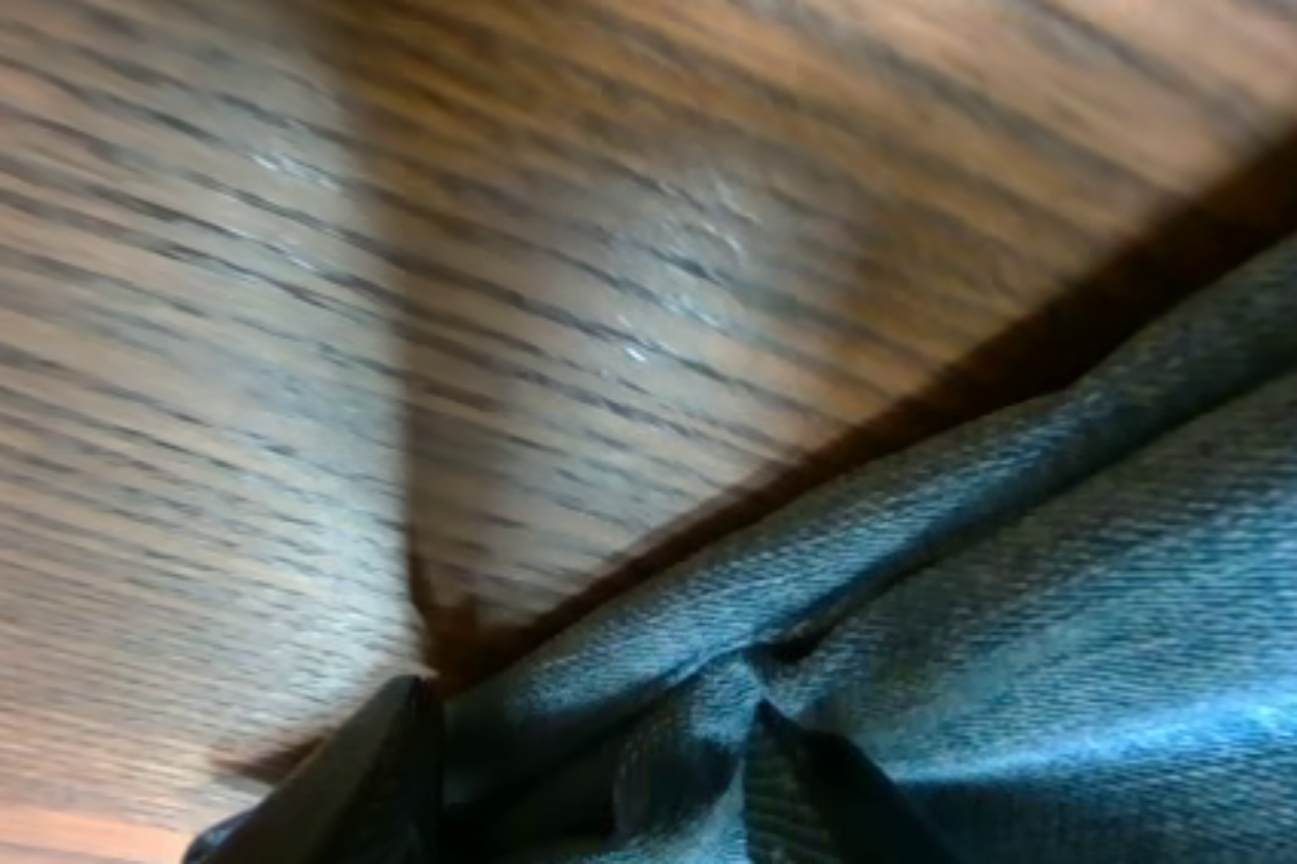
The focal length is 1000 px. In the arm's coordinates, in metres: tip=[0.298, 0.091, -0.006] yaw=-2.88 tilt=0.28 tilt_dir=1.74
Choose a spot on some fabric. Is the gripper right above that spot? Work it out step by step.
Fabric: at (1173, 618)
Where the gripper would land: (594, 703)
Gap right in the image: about 0.049 m
Gap up in the image: about 0.020 m
Image right, in the arm's axes = (cos(yaw), sin(yaw)) = (cos(-2.88), sin(-2.88)) = (-0.966, -0.259)
Image up, in the arm's axes = (-sin(yaw), cos(yaw)) = (0.259, -0.966)
Move = gap right * image right + gap up * image up = 0.049 * (-0.966, -0.259) + 0.020 * (0.259, -0.966) = (-0.042, -0.032) m
Goal = tip + move = (0.298, 0.091) + (-0.042, -0.032) = (0.256, 0.059) m
Length of the move = sqrt((-0.042)^2 + (-0.032)^2) = 0.053 m
Lined up (within 0.02 m)? 0.053 >= 0.02, so no
